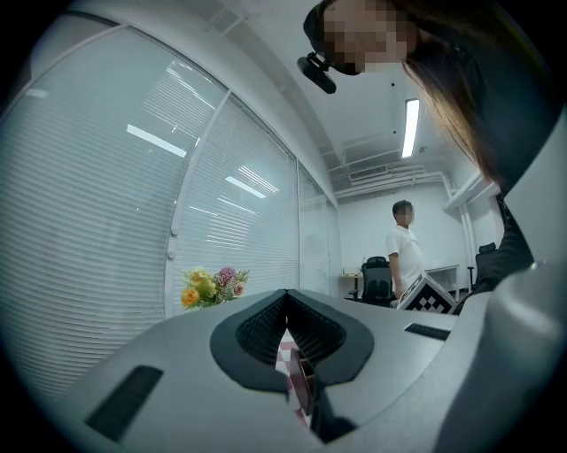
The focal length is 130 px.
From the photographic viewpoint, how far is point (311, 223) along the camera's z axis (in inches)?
66.53

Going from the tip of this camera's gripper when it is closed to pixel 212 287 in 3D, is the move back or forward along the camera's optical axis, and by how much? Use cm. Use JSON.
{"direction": "forward", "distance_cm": 28.1}

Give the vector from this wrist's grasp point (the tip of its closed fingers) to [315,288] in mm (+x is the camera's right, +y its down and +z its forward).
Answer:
(384, 724, 1440)

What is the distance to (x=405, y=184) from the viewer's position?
2.426 m

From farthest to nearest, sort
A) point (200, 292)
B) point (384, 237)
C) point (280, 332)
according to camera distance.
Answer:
1. point (384, 237)
2. point (200, 292)
3. point (280, 332)

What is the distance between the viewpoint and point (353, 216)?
122.60 inches

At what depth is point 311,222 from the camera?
1695 millimetres

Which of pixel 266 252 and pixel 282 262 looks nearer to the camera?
pixel 266 252

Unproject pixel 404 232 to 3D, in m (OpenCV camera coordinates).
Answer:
(1.195, 0.058, 1.069)

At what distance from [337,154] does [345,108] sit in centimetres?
104.6

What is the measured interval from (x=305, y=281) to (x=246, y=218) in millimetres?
934

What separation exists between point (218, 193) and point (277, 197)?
561mm

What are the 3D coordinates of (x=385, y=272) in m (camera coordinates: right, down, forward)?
(1.440, 0.649, 1.579)

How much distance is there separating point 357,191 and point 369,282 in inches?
84.75

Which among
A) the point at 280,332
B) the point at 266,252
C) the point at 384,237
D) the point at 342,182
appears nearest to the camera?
the point at 280,332

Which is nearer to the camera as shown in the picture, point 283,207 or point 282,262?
point 282,262

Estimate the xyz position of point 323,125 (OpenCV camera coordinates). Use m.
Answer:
(0.711, -1.827, 2.018)

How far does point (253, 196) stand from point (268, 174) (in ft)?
1.000

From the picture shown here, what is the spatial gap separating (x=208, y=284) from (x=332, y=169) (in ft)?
10.819

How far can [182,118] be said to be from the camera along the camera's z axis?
0.498m

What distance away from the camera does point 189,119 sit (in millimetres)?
530

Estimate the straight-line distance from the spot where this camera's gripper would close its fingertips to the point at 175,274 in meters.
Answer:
0.590

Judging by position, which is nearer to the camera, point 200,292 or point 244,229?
point 200,292

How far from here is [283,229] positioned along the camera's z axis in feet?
3.751

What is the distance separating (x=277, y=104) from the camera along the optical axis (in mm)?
1372

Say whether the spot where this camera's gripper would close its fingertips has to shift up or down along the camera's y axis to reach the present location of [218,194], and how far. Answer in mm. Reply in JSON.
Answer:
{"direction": "up", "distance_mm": 232}

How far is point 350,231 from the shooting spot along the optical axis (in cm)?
305.5
